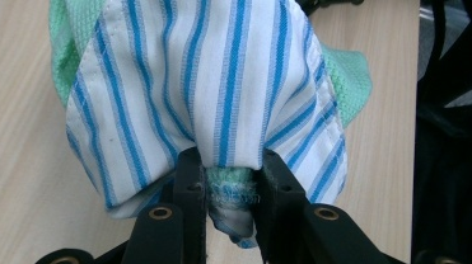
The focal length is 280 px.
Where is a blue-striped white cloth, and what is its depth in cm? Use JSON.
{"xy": [202, 76], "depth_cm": 8.3}
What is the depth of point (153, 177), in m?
0.095
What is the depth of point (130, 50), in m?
0.091
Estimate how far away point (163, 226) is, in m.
0.065
